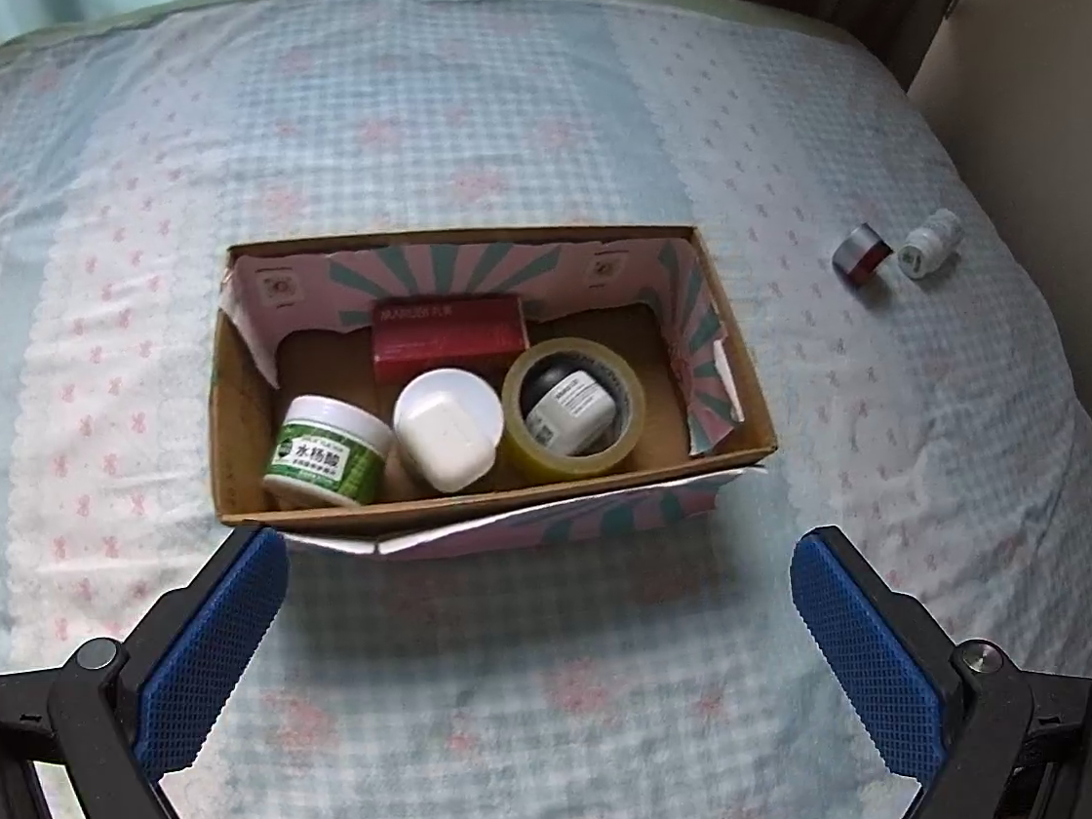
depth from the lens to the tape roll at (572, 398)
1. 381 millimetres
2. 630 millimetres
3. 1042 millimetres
1.
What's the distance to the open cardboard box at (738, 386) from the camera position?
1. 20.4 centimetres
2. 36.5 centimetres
2.
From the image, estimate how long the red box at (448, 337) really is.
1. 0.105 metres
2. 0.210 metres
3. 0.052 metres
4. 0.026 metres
1.
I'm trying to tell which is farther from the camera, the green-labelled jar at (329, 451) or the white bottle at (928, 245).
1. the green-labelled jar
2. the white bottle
2.
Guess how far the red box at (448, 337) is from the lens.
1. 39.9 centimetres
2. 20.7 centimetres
1.
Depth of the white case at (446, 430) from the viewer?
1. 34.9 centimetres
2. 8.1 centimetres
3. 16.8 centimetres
1.
